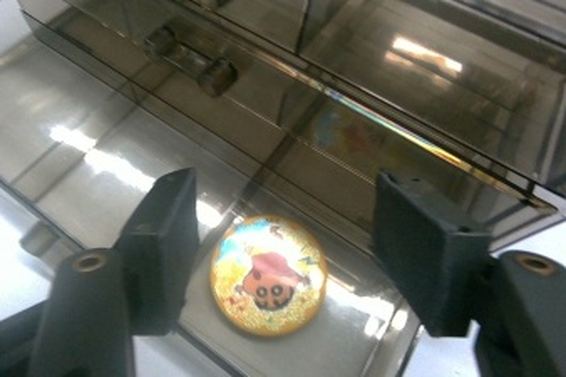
Any idea how wide the round glittery yellow badge @ x=268, y=267 is? Give it in millimetres.
Around 44 millimeters.
How far off is the round glittery yellow badge @ x=268, y=267 from whoever took this picture? Give it in millimetres.
Around 141 millimeters.
